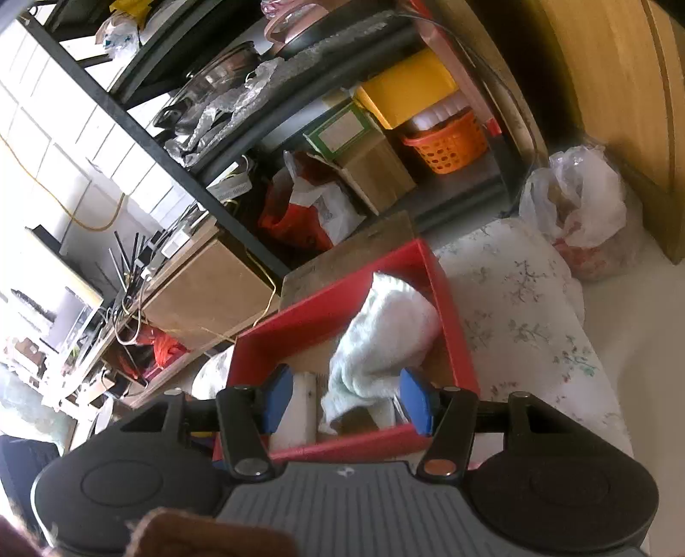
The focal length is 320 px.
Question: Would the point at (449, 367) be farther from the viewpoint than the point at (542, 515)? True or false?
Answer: True.

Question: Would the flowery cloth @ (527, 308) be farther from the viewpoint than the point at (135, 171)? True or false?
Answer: False.

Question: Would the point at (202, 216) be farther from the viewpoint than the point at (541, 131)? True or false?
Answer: True.

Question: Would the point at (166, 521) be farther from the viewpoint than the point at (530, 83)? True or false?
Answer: False.

